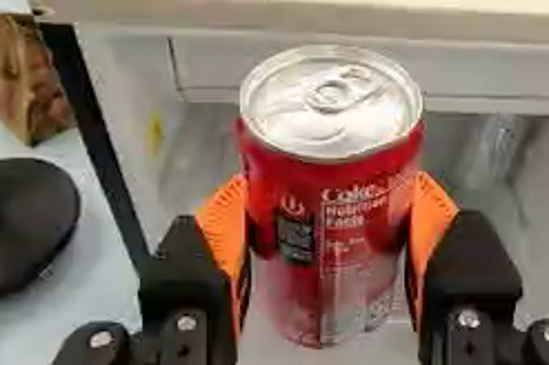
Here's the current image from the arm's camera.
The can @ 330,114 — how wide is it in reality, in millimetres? 47
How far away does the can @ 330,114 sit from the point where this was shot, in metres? 0.144
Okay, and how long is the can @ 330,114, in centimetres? 10.2
